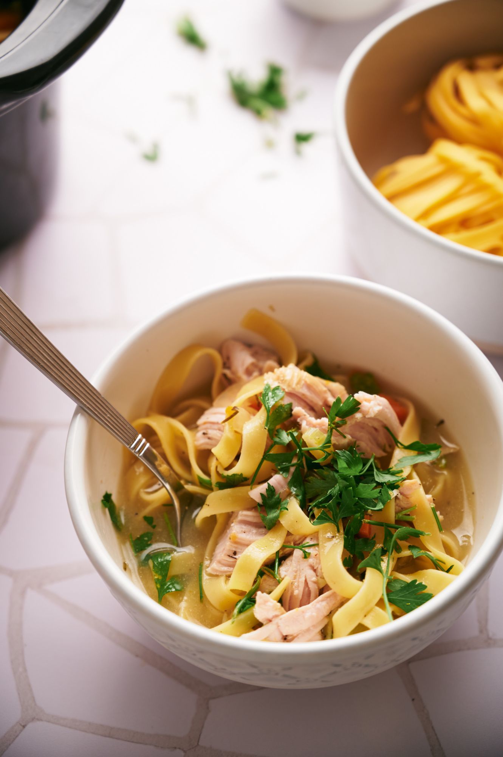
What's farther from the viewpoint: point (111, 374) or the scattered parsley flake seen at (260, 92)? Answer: scattered parsley flake seen at (260, 92)
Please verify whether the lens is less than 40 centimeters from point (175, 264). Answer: No
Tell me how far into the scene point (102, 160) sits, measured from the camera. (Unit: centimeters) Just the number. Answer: 52.1
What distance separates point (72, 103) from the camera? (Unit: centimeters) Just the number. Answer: 54.1
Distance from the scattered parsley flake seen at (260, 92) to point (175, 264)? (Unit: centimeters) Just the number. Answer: 11.1
